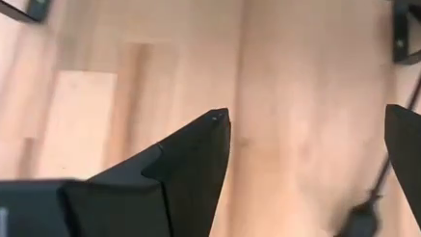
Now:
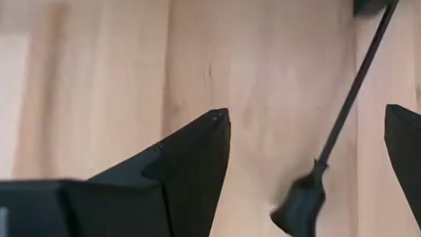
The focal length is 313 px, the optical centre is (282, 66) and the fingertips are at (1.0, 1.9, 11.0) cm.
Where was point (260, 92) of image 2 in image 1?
[316, 128]
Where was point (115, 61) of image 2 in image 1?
[190, 98]
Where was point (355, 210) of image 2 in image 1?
[400, 232]
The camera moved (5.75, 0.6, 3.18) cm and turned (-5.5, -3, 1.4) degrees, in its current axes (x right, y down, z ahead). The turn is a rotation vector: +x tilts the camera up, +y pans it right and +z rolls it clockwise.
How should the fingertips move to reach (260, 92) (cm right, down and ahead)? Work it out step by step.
Same point in image 1: (316, 128)
Lens distortion: small
Corrected for the turn = (316, 128) rotated by (5.5, 3, -1.4) degrees = (333, 97)
Disparity in x = 333 - 260 = 73 px
Pixels from centre = 333 - 282 = 51 px
Depth = (focal length * move right - pixels from centre * move ahead) / disparity = (313 * 5.75 - 51 * 3.18) / 73 = (1799.75 - 162.18) / 73 = 1637.57 / 73 = 22.4 cm
Right of the camera = (x - centre x) * depth / focal length = (260 - 282) * 22.4 / 313 = -1.6 cm
Down from the camera = (y - centre y) * depth / focal length = (92 - 66) * 22.4 / 313 = 1.9 cm
Offset = (right, down, depth) - fingertips = (-1.6, 1.9, 22.4) - (1.0, 1.9, 11.0) = (-2.6, 0.0, 11.4) cm
Between the fingers? no
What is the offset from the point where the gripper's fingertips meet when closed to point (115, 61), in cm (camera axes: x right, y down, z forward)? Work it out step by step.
Same point in image 1: (190, 98)
Lens distortion: small
Corrected for the turn = (190, 98) rotated by (5.5, 3, -1.4) degrees = (208, 70)
Disparity in x = 208 - 115 = 93 px
Pixels from centre = 208 - 282 = -74 px
Depth = (focal length * move right - pixels from centre * move ahead) / disparity = (313 * 5.75 - (-74) * 3.18) / 93 = (1799.75 - (-235.32)) / 93 = 2035.07 / 93 = 21.9 cm
Right of the camera = (x - centre x) * depth / focal length = (115 - 282) * 21.9 / 313 = -11.7 cm
Down from the camera = (y - centre y) * depth / focal length = (61 - 66) * 21.9 / 313 = -0.3 cm
Offset = (right, down, depth) - fingertips = (-11.7, -0.3, 21.9) - (1.0, 1.9, 11.0) = (-12.7, -2.2, 10.9) cm
Between the fingers? no
